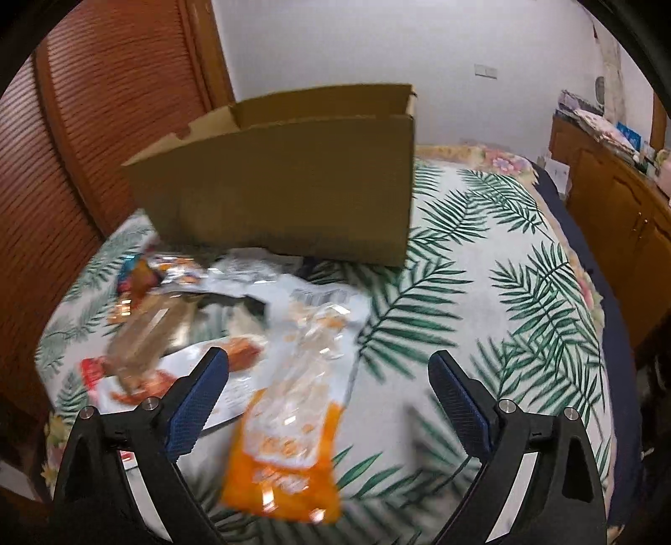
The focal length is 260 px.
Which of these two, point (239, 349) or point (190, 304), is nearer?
point (239, 349)

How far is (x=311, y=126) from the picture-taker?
13.6 cm

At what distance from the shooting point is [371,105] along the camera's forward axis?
301mm

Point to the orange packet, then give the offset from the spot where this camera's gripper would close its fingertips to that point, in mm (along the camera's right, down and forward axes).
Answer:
(289, 440), offset (-22, 50, -13)

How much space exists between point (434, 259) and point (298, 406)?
163mm

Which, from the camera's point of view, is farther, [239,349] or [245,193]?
[245,193]

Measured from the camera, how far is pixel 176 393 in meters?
0.072

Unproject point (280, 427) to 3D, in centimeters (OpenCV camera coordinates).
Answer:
(-2.6, 8.1, 12.1)

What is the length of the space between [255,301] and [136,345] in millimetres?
103

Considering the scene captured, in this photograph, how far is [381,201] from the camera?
6.52 inches

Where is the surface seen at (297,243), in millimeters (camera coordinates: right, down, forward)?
(-27, -30, 223)

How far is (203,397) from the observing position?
84 mm

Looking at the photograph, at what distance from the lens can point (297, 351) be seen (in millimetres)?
154

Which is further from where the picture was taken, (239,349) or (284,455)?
(239,349)

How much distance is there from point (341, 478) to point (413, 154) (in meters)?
0.191

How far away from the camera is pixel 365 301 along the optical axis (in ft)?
0.600

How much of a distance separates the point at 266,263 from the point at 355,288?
77mm

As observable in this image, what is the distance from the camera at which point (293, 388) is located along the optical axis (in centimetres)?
13.9
